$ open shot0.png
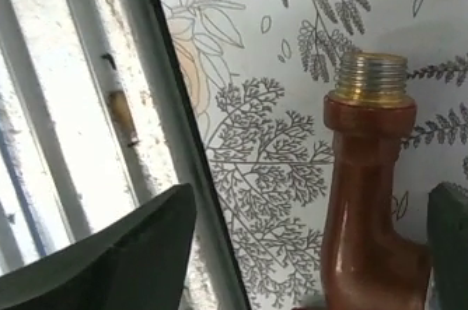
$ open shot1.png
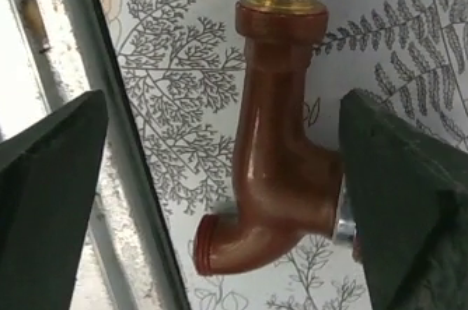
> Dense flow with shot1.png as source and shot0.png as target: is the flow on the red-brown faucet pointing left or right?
right
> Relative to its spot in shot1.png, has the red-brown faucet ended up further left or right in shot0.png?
right
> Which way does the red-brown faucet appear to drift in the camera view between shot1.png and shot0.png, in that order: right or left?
right
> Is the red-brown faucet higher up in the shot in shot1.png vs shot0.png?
yes
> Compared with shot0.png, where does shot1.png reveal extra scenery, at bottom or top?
bottom
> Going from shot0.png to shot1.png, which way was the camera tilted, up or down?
down
